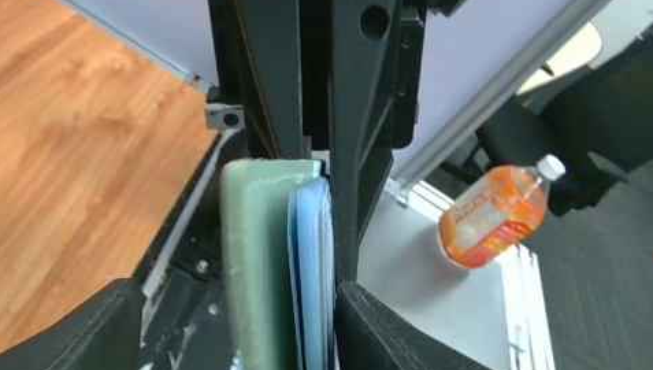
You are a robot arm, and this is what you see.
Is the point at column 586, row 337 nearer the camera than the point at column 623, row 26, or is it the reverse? The point at column 586, row 337
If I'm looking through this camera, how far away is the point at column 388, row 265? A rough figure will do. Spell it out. Eighty-five centimetres
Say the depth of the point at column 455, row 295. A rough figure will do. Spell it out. Eighty-nine centimetres
